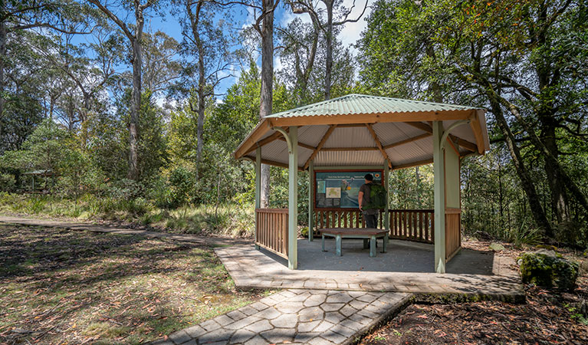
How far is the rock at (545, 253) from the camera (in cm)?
438.3
